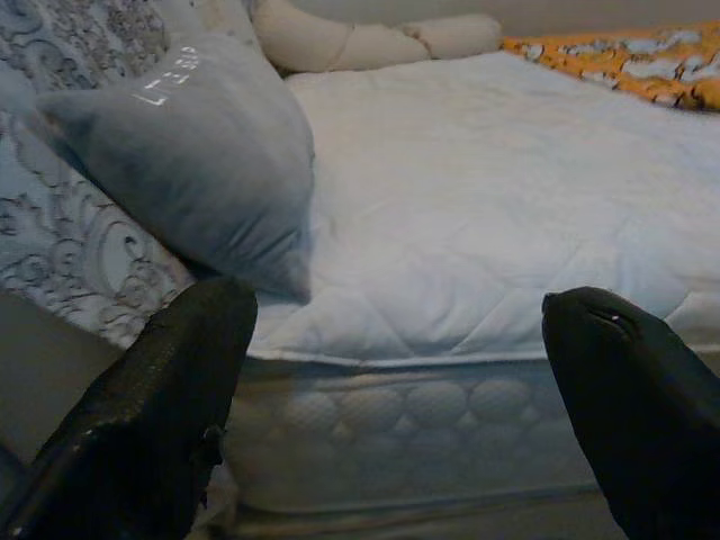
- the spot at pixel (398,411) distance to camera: 49.7 cm.
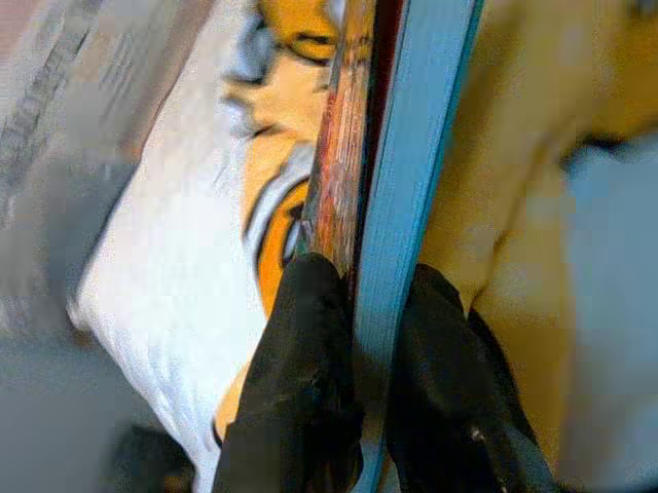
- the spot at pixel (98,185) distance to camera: 97.1 cm.
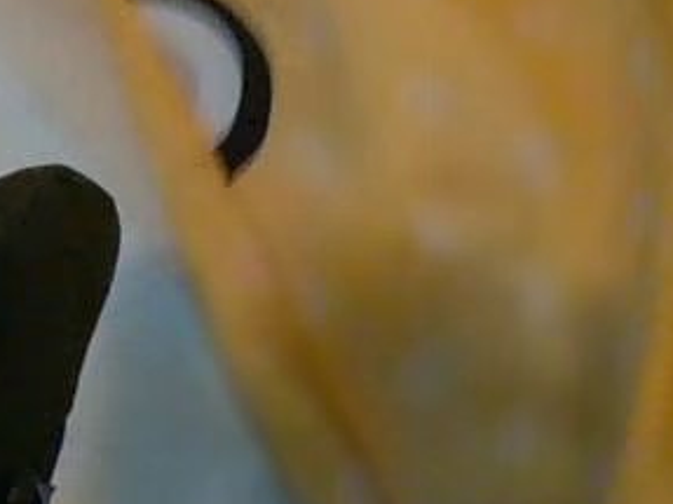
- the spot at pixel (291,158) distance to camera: 16.5 cm.
